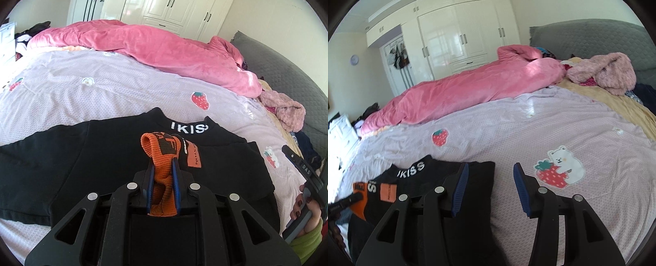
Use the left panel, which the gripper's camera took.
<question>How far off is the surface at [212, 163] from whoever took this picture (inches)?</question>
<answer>From the lens, the surface at [212, 163] is about 8.8 in away.</answer>
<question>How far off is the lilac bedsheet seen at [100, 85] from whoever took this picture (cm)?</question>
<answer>The distance between the lens and the lilac bedsheet seen at [100, 85] is 26.3 cm.</answer>
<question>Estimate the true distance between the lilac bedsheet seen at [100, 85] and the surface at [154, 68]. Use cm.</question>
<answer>The vector from the lilac bedsheet seen at [100, 85] to the surface at [154, 68] has a length of 21.6 cm.</answer>
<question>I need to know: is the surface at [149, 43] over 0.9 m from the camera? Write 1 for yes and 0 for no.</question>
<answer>0</answer>
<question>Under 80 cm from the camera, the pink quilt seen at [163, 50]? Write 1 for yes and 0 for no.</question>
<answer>1</answer>
